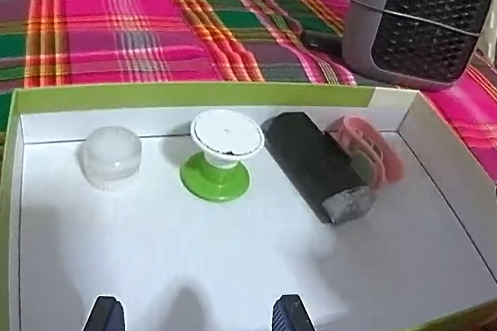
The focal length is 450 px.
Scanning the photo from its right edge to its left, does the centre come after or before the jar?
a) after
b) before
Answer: b)
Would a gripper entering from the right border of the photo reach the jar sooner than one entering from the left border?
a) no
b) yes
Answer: a)
